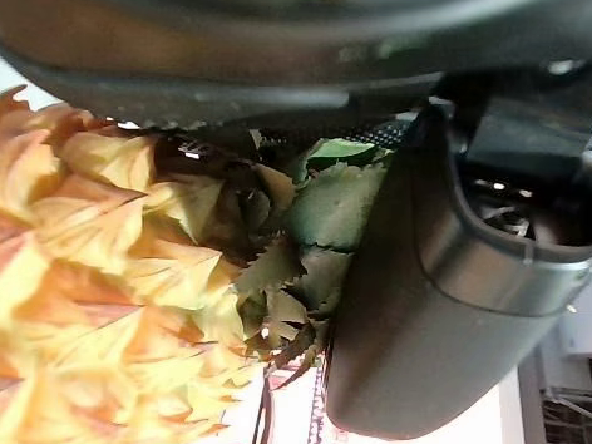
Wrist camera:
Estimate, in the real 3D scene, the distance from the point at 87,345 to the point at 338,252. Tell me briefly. Looks like 2.1 in.
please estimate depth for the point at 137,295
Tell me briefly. 3.1 in from the camera.
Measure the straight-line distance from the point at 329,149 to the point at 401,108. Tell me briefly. ~0.8 in
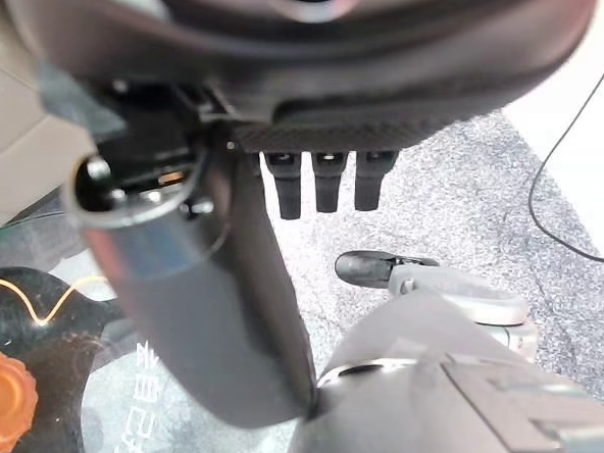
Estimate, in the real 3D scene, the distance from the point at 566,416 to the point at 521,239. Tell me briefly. Looks like 21.4 in.
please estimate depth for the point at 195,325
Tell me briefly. 2.7 in from the camera.
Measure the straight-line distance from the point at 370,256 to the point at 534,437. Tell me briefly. ~19.1 in
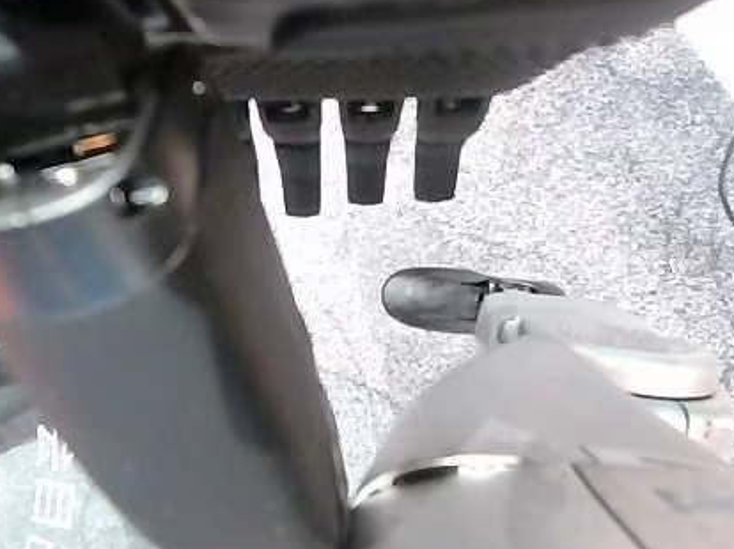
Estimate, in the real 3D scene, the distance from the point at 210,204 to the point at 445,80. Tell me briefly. Looks like 1.5 in.
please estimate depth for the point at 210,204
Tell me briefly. 2.6 in from the camera.
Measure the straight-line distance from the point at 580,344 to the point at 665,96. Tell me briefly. ~16.0 in
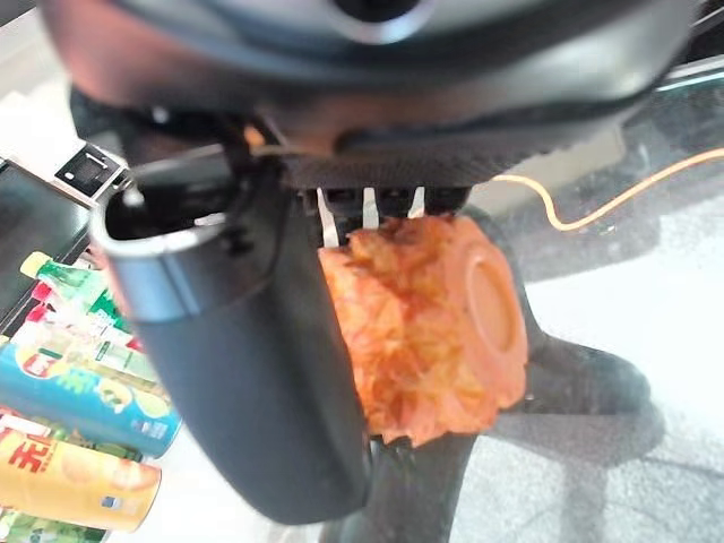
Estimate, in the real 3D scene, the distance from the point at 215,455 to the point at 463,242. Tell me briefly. Looks like 3.4 in.
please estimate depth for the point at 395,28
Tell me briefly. 1.6 in from the camera.
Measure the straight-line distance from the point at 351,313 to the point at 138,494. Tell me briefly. ~13.7 in
